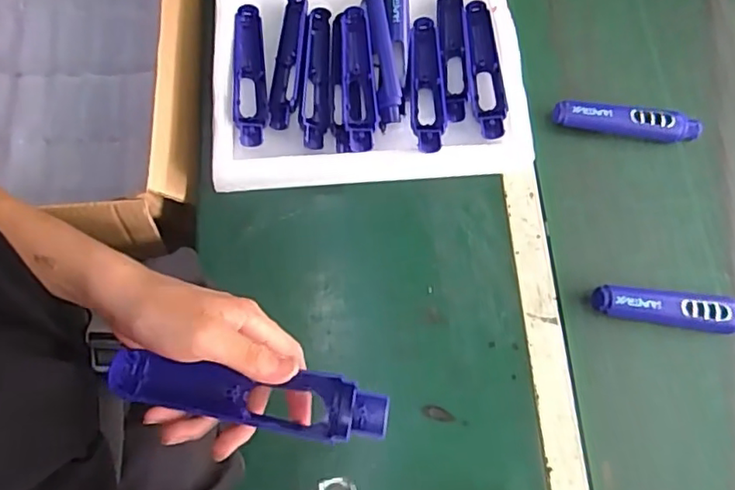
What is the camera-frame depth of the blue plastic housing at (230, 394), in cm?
37.2
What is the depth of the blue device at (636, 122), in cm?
70.1
